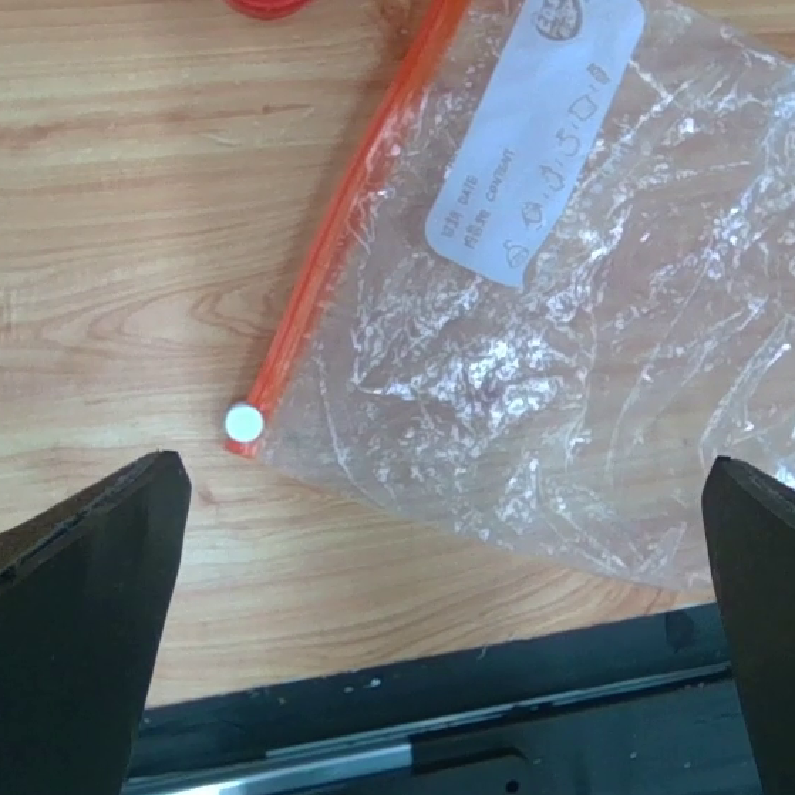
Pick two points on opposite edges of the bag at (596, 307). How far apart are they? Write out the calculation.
True size ≈ 26.8 cm
Endpoints: (485, 541), (729, 29)
Size in pixels = √((729 − 485)² + (541 − 29)²) = 567 px
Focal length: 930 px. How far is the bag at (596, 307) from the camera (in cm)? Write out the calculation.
Distance = focal length × true size ÷ size in pixels = 930 × 26.8 ÷ 567 = 44.0 cm
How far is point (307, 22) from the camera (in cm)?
39.9
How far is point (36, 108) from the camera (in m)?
0.38
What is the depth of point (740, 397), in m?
0.45
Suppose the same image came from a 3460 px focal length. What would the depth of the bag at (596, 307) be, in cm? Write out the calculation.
Distance = focal length × true size ÷ size in pixels = 3460 × 26.8 ÷ 567 = 163.5 cm
